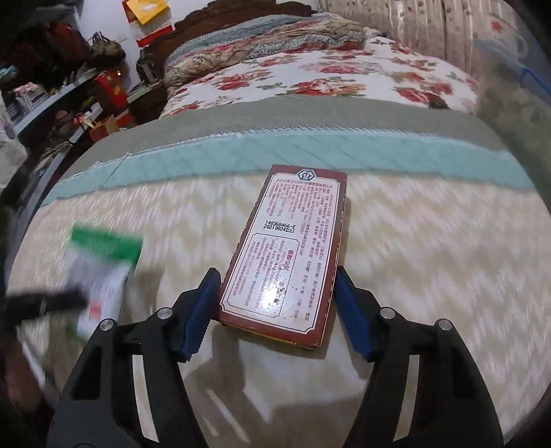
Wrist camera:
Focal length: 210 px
would the flat dark-red box near (285,248) be more than 0.13m across
Format: JSON
Answer:
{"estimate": false}
Tell me the distance from the camera to the floral quilt near (310,79). In m, please. Format: JSON
Answer:
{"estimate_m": 0.578}
What distance is the flat dark-red box near (285,248) from the camera at (m)? Format: JSON
Answer:
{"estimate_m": 0.116}
